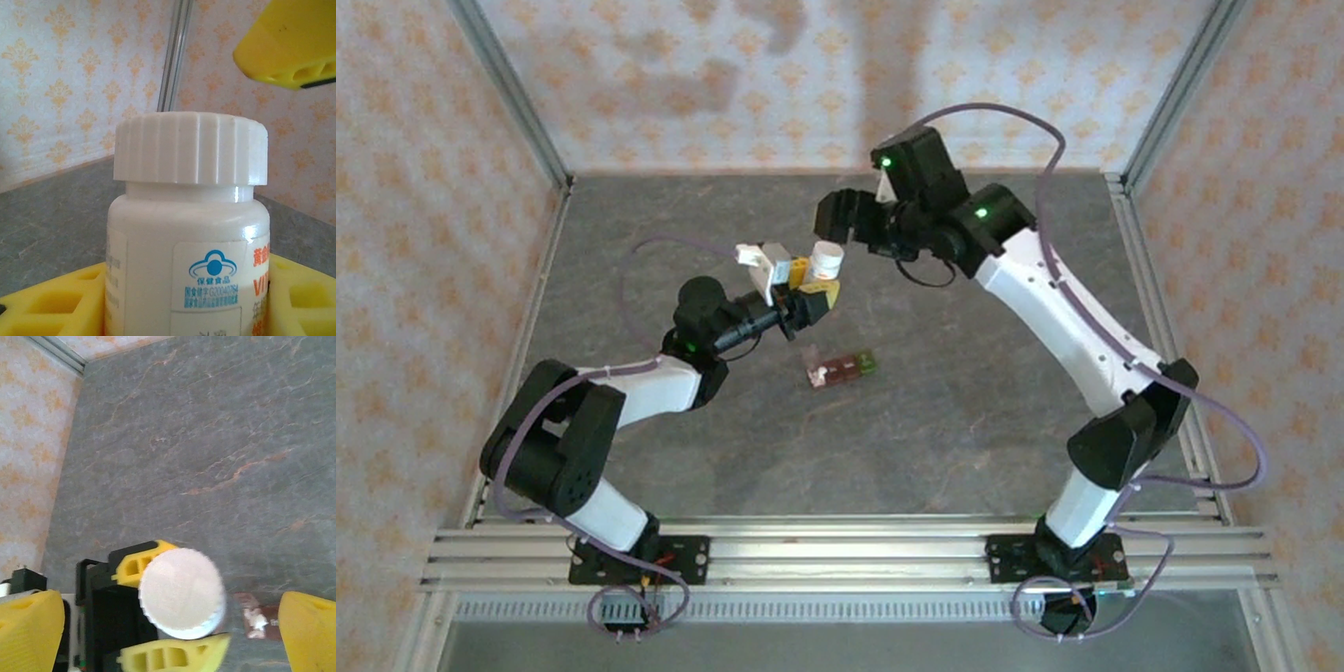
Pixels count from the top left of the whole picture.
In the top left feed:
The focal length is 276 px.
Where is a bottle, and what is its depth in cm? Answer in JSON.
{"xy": [187, 238], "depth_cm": 5.5}
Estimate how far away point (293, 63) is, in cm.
11.4
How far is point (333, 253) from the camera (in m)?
0.507
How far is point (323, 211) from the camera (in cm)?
68.1
